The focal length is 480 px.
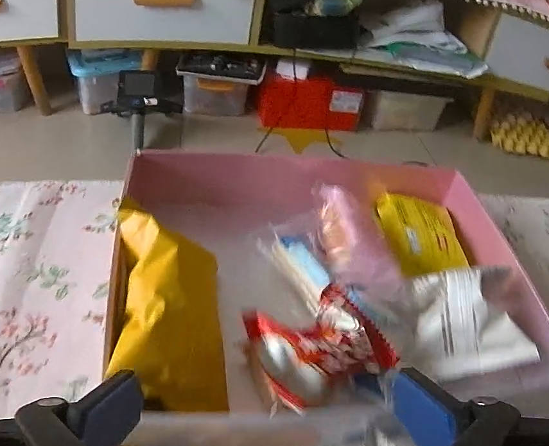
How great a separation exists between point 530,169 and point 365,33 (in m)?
0.582

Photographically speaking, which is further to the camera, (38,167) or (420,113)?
(420,113)

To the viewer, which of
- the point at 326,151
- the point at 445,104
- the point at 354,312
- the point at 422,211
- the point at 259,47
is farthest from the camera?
the point at 445,104

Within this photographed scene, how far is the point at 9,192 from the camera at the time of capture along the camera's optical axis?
32.6 centimetres

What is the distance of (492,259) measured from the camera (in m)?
0.306

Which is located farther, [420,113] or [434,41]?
[420,113]

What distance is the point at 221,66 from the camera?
0.971m

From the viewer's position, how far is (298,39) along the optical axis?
3.022 feet

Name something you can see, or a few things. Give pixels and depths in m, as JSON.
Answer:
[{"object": "pink pack", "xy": [350, 236], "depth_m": 0.288}, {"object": "white pack", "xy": [466, 319], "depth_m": 0.233}, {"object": "pink box", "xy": [204, 185], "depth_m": 0.328}, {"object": "yellow pack", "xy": [421, 230], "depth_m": 0.319}, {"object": "red-and-white pack", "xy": [318, 351], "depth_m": 0.203}, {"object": "red box", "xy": [305, 101], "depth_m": 1.029}]

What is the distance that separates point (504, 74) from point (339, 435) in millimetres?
1072

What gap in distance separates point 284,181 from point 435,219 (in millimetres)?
111

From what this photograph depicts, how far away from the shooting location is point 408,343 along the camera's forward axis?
0.809 ft

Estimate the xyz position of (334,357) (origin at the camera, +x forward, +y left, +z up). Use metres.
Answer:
(0.203, -0.027, -0.059)

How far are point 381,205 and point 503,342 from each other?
148mm

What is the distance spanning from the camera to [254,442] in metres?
0.193

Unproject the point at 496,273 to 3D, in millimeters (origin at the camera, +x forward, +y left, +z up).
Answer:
(255, -128, -27)

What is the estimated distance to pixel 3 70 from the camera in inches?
35.32

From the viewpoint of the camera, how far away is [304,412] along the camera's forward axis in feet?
0.617
